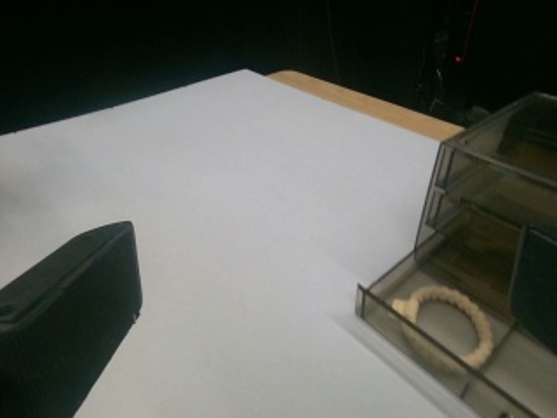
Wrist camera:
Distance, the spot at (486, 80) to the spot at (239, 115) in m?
1.766 m
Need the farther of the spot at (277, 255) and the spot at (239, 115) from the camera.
the spot at (239, 115)
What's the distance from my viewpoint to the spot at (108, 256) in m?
0.074 m
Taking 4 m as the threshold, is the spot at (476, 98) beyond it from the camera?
no
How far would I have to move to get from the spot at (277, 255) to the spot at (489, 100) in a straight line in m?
1.956 m
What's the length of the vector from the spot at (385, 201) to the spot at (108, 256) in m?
0.312 m
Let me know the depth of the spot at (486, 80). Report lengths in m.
1.840 m
